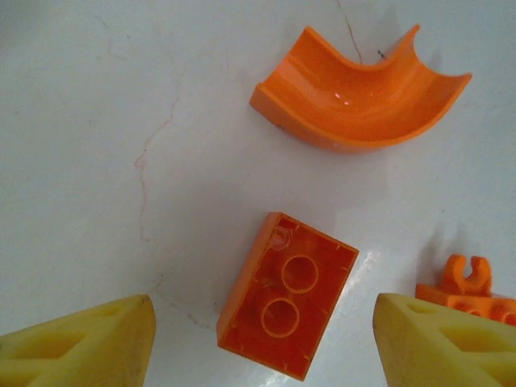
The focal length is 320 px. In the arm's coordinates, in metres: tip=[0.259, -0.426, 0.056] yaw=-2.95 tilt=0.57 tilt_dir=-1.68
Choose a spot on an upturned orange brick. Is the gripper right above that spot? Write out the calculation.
Upturned orange brick: at (286, 305)
Spot straight below the gripper: (256, 300)
Error right in the picture: about 0.011 m
Error up in the picture: about -0.002 m
Picture right, in the arm's axes = (cos(yaw), sin(yaw)) = (cos(-2.95), sin(-2.95)) = (-0.982, -0.190)
Picture up, in the arm's axes = (-sin(yaw), cos(yaw)) = (0.190, -0.982)
Move = error right * picture right + error up * picture up = 0.011 * (-0.982, -0.190) + (-0.002) * (0.190, -0.982) = (-0.011, 0.000) m
New position = tip + move = (0.259, -0.426) + (-0.011, 0.000) = (0.248, -0.426) m
Distance to move = sqrt((-0.011)^2 + 0.000^2) = 0.011 m
Lined up (within 0.02 m)? 0.011 < 0.02, so yes
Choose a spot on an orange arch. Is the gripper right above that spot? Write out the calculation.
Orange arch: at (363, 96)
Spot straight below the gripper: (256, 300)
Error right in the picture: about 0.044 m
Error up in the picture: about 0.076 m
Picture right, in the arm's axes = (cos(yaw), sin(yaw)) = (cos(-2.95), sin(-2.95)) = (-0.982, -0.190)
Picture up, in the arm's axes = (-sin(yaw), cos(yaw)) = (0.190, -0.982)
Move = error right * picture right + error up * picture up = 0.044 * (-0.982, -0.190) + 0.076 * (0.190, -0.982) = (-0.029, -0.083) m
New position = tip + move = (0.259, -0.426) + (-0.029, -0.083) = (0.230, -0.509) m
Distance to move = sqrt((-0.029)^2 + (-0.083)^2) = 0.088 m
Lined up (within 0.02 m)? 0.088 >= 0.02, so no
